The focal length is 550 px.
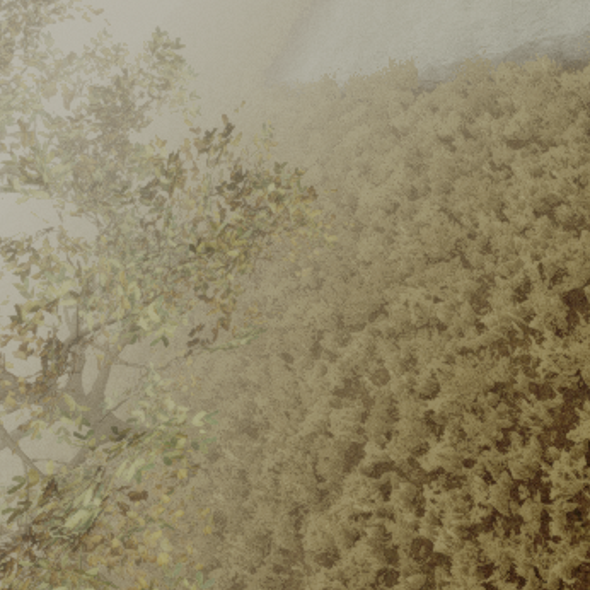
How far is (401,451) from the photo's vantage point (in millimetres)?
7131

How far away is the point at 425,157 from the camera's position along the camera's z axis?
10.8 metres

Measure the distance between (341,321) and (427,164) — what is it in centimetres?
350

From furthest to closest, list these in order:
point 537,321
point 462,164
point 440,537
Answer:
point 462,164
point 537,321
point 440,537

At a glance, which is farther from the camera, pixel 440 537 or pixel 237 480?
pixel 237 480

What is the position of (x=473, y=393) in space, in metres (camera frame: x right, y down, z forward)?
(2.37, 1.26, 7.32)

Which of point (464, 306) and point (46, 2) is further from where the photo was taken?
point (46, 2)

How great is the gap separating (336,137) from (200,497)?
8.47m

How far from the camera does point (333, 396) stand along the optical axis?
8828mm

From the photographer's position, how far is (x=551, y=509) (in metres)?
5.97

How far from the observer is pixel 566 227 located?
7646 mm

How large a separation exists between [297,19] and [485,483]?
2009 centimetres

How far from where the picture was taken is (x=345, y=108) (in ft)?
45.6

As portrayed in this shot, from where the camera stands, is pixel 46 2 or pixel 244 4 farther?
pixel 244 4

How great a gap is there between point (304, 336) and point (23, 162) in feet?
17.8

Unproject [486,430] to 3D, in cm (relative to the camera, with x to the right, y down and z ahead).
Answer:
(232, 159, 670)

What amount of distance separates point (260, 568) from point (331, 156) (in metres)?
8.38

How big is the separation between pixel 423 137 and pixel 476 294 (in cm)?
390

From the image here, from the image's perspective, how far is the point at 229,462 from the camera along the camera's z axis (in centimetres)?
955

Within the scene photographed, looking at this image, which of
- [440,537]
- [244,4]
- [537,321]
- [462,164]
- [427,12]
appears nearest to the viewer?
[440,537]
